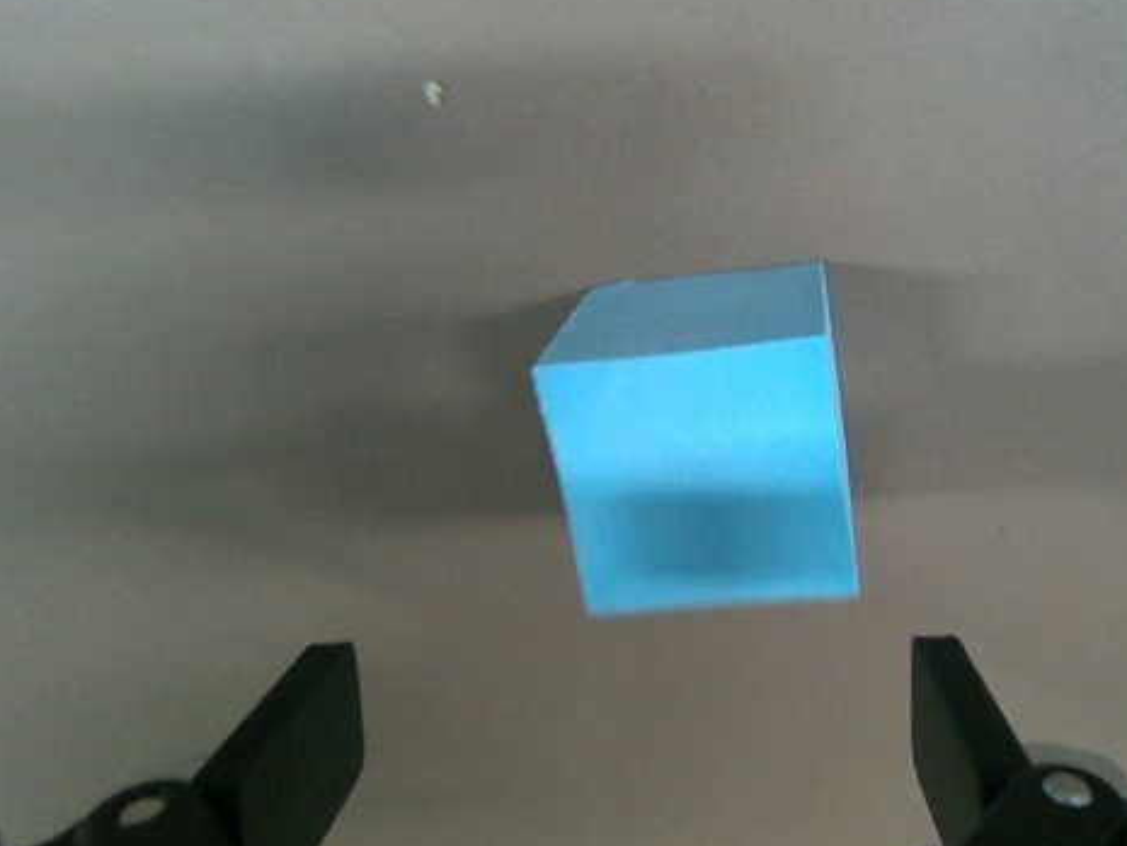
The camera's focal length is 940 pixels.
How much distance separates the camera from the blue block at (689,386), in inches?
roughly 7.1 inches

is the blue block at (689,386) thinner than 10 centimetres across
yes

